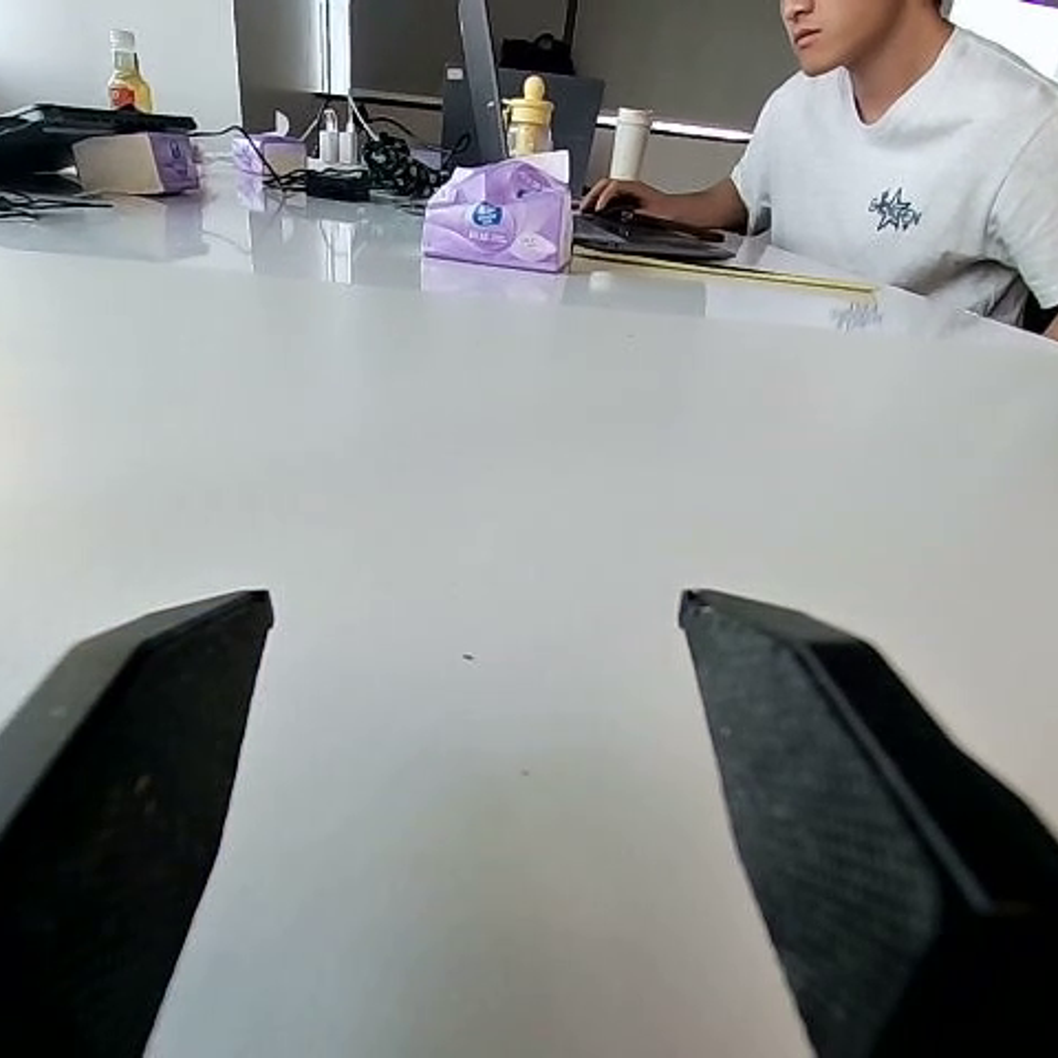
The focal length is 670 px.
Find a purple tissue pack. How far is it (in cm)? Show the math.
Location: (503, 214)
Edges: (431, 202), (571, 221)
Span in pixels = √((571 − 431)² + (221 − 202)²) = 141 px
Physical span ≈ 11.4 cm
Distance from the camera = focal length × physical span ÷ span in pixels = 670 × 11.4 ÷ 141 = 54.2 cm
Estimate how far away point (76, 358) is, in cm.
24.2
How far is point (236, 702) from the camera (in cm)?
9.3
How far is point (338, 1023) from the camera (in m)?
0.069
